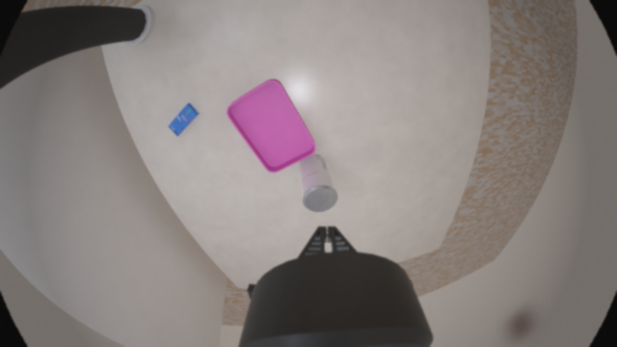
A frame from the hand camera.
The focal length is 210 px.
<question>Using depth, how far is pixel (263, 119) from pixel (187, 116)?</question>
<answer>0.163 m.</answer>
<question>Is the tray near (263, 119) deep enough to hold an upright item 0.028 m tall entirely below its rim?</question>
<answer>Nope.</answer>
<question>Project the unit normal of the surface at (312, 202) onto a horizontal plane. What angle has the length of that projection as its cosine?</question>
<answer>89 degrees.</answer>
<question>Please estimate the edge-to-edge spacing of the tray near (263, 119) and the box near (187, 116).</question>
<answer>0.068 m.</answer>
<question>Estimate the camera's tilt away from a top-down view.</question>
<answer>34 degrees.</answer>
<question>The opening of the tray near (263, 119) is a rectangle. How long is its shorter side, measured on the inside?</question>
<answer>0.114 m.</answer>
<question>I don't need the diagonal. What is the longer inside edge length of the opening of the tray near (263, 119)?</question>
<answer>0.171 m.</answer>
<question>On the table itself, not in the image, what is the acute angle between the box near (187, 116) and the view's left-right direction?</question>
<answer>34 degrees.</answer>
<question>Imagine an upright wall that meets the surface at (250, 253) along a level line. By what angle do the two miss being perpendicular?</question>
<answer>0 degrees.</answer>
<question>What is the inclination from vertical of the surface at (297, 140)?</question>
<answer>90 degrees.</answer>
